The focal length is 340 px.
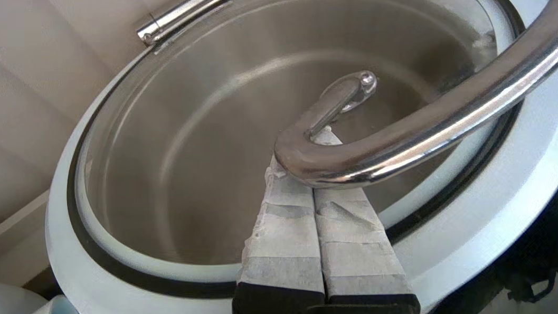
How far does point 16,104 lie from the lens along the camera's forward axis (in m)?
0.382

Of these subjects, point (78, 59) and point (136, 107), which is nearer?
point (136, 107)

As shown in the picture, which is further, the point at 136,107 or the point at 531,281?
the point at 136,107

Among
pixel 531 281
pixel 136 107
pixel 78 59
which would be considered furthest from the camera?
pixel 78 59

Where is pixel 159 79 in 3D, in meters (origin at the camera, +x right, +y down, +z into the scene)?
(-0.122, -0.079, 0.351)

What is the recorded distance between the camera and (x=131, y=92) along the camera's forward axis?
13.03 inches

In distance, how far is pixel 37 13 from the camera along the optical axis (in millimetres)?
346

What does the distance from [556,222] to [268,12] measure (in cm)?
32.7

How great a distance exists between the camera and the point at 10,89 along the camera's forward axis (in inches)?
14.61

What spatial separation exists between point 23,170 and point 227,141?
27.5 cm

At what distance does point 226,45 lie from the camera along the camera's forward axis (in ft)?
1.250

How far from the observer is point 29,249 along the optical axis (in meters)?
0.431

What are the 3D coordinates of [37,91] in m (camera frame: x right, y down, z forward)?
(-0.275, -0.075, 0.386)

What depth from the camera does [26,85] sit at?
37.7 centimetres

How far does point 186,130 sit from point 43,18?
185 mm

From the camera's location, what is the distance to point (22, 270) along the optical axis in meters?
0.415

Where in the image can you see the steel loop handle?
(442, 121)

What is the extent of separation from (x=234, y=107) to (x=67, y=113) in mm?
213
